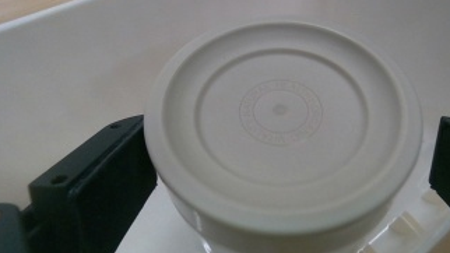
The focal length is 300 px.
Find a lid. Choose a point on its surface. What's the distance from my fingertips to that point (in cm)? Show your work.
Where the fingertips would meet: at (292, 129), depth ≈ 11.4 cm
Lid: at (284, 116), depth ≈ 8.8 cm
Ahead = object depth - fingertip depth = 8.8 - 11.4 = -2.6 cm
Right of the fingertips ≈ -0.5 cm
Down from the fingertips ≈ -0.5 cm
Total distance = √(ahead² + right² + down²) = √((-2.6)² + (-0.5)² + (-0.5)²) = 2.7 cm
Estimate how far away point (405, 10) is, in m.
0.159
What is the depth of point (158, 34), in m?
0.146
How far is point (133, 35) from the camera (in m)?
0.139
